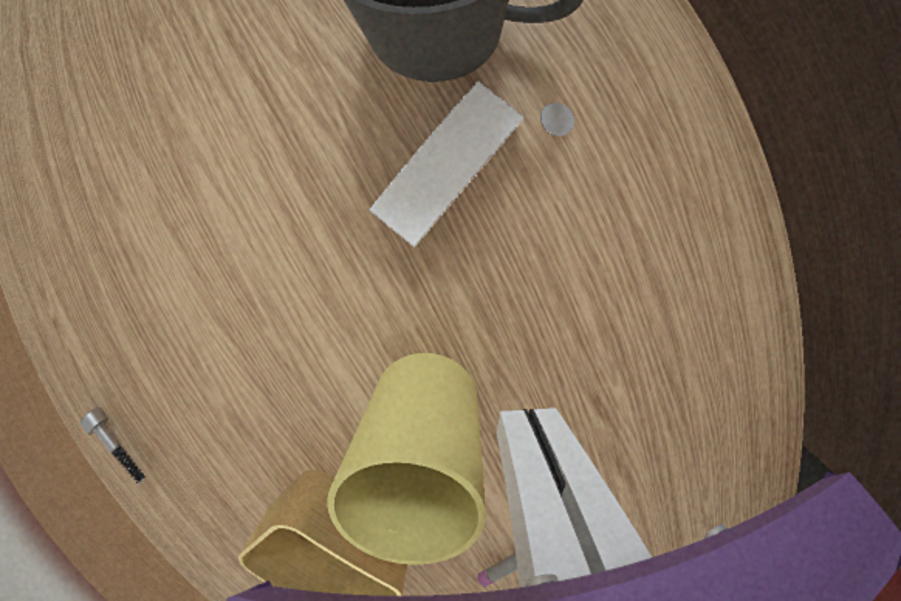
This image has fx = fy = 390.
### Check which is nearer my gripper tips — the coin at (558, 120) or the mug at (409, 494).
mug

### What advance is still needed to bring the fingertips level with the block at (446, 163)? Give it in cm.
11.6

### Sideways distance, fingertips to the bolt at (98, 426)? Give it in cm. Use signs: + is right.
-34.3

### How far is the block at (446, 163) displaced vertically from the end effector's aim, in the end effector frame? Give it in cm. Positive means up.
6.8

